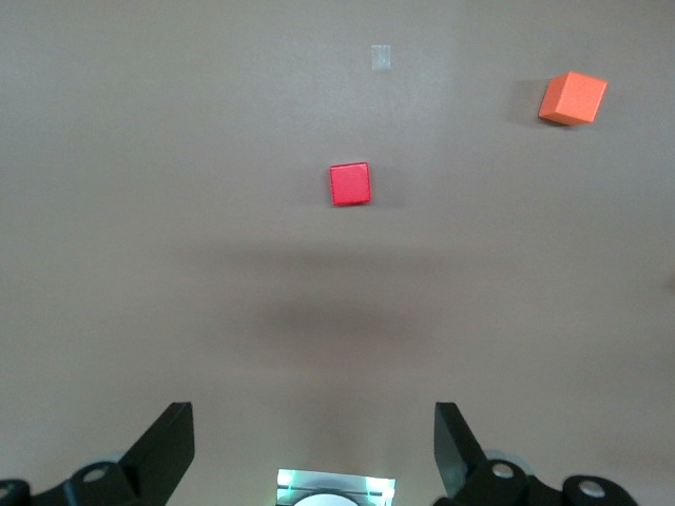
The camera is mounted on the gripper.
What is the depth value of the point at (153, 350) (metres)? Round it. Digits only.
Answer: 0.63
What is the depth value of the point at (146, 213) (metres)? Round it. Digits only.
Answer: 0.57
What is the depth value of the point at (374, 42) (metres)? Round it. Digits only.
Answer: 0.52
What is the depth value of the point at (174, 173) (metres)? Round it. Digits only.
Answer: 0.56
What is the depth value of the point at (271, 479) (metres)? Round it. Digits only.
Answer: 0.68
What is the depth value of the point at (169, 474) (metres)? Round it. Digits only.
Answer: 0.13
